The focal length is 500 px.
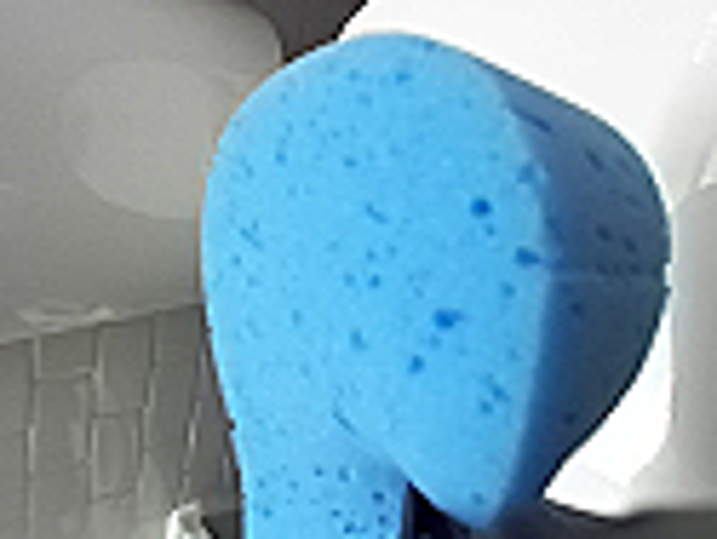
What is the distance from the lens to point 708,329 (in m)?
0.21

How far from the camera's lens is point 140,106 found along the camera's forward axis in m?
0.49

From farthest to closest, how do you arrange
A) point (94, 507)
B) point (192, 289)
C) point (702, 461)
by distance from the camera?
point (94, 507)
point (192, 289)
point (702, 461)

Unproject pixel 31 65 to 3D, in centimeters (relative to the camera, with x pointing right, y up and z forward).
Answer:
(-28.1, 17.5, 43.4)

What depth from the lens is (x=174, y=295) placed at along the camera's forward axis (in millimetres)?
572

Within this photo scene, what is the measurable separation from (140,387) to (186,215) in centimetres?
39.4

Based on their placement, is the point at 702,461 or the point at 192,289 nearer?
the point at 702,461

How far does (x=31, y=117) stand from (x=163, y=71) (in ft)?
0.41

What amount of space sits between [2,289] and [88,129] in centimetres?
17.2

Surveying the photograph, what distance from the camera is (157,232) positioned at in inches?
20.53

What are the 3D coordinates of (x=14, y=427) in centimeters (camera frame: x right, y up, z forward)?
(-47.4, -21.8, 69.0)

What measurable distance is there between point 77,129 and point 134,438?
54.9 cm

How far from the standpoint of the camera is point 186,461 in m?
0.90

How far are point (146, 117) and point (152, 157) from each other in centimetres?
3.8

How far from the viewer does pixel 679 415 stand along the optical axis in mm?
222

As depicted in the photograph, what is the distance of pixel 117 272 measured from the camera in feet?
1.70

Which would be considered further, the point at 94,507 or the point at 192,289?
the point at 94,507

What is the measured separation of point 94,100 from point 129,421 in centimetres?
53.4

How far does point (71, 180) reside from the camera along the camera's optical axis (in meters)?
0.47

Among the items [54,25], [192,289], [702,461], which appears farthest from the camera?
[192,289]

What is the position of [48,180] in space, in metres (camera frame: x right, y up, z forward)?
(-0.284, 0.081, 0.462)

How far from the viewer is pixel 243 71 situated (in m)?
0.53

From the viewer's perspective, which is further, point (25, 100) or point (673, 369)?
point (25, 100)
